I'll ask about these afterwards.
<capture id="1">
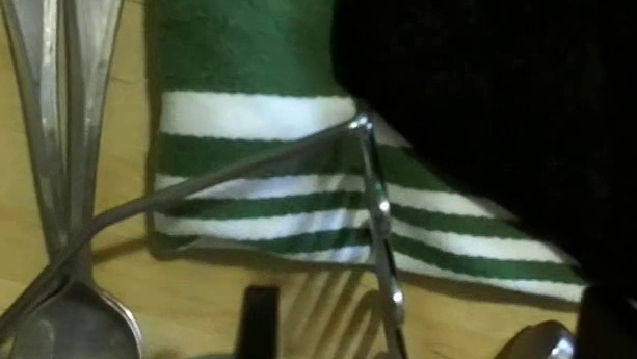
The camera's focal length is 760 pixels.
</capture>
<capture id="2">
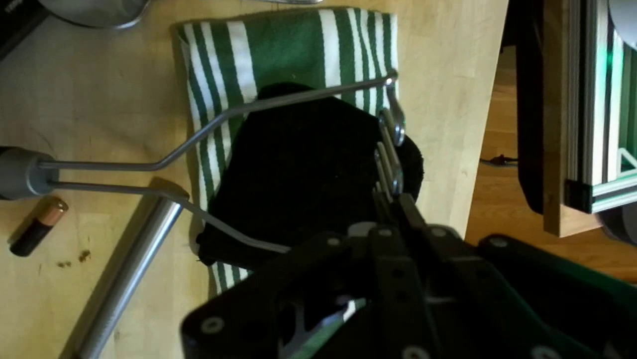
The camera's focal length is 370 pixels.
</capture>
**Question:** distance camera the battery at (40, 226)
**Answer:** 27.2 cm

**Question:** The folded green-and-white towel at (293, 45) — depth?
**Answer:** 27.1 cm

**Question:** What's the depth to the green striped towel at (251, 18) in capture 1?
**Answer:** 20.7 cm

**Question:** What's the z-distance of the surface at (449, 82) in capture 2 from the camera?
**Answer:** 32.7 cm

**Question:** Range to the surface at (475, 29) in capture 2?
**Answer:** 32.1 cm

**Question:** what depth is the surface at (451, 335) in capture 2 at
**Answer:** 8.4 cm

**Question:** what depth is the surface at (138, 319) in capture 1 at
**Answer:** 24.3 cm

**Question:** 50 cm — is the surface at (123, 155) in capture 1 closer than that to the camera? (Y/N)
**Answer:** Y

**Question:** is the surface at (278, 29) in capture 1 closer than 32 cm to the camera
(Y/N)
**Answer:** Y

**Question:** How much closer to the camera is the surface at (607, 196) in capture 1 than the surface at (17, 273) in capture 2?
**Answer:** 6.4 cm

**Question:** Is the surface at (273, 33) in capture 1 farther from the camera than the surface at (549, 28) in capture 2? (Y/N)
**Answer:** N

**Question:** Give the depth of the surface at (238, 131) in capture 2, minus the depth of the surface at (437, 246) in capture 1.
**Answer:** 5.3 cm

